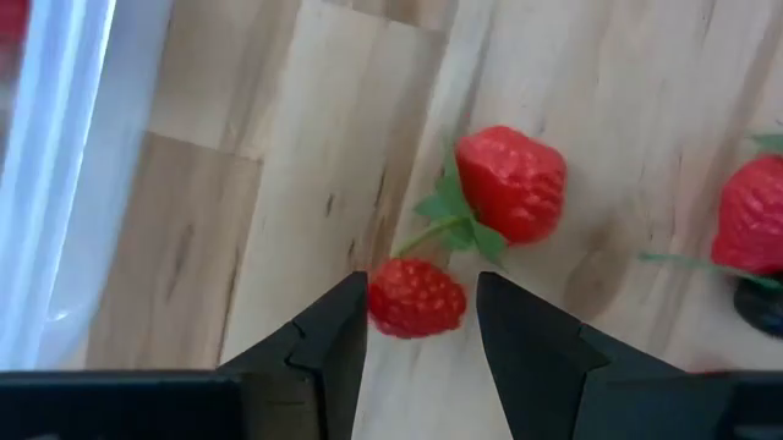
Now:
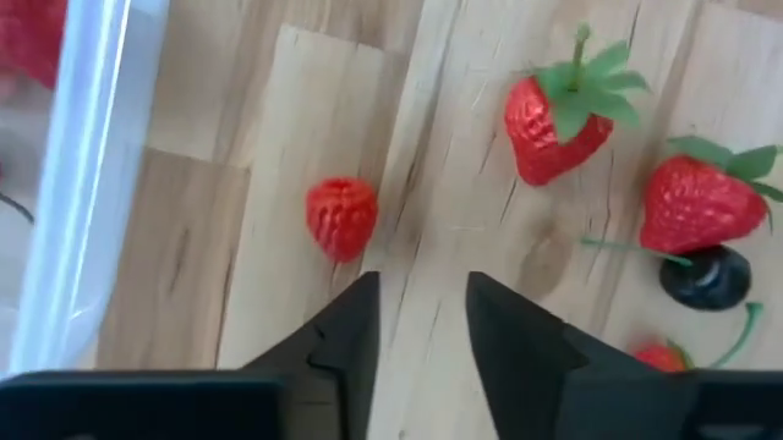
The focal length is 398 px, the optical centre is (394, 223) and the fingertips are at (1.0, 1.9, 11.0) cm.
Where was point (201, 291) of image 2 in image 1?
[202, 295]
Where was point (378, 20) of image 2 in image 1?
out of view
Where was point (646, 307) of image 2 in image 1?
[716, 334]
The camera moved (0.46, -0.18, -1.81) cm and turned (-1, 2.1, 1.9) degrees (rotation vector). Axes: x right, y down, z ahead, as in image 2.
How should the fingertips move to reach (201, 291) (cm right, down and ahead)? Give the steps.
In image 1: (202, 295)
Lens distortion: small
Corrected for the turn = (202, 295) rotated by (1, -2.1, -1.9) degrees = (187, 296)
Shift in x = 187 - 201 = -14 px
Pixels from centre = 187 - 394 = -207 px
Depth = (focal length · move right - pixels from centre · move ahead) / shift = (398 · 0.46 - (-207) · (-1.81)) / (-14) = (183.08 - 374.67) / (-14) = -191.59 / (-14) = 13.7 cm
Right of the camera = (x - centre x) · depth / focal length = (201 - 394) · 13.7 / 398 = -6.6 cm
Down from the camera = (y - centre y) · depth / focal length = (291 - 223) · 13.7 / 398 = 2.3 cm
Offset = (right, down, depth) - fingertips = (-6.6, 2.3, 13.7) - (1.0, 1.9, 11.0) = (-7.6, 0.4, 2.7) cm
Between the fingers? no
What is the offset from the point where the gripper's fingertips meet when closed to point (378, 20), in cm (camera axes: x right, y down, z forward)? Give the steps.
In image 1: out of view, so can't triangulate
Estimated depth ≈ 13.0 cm
Right of the camera = (x - centre x) · depth / focal length = (378 - 394) · 13.0 / 398 = -0.5 cm
Down from the camera = (y - centre y) · depth / focal length = (20 - 223) · 13.0 / 398 = -6.6 cm
Offset = (right, down, depth) - fingertips = (-0.5, -6.6, 13.0) - (1.0, 1.9, 11.0) = (-1.5, -8.5, 2.0) cm
Between the fingers? no
